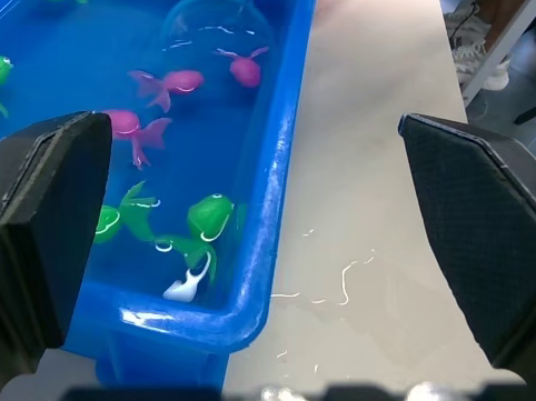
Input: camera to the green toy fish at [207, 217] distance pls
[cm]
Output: Roughly 18.8 cm.
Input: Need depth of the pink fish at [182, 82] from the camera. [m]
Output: 0.250 m or so.
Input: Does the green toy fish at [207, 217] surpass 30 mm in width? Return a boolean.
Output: false
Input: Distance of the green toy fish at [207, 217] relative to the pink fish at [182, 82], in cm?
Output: roughly 9.3 cm
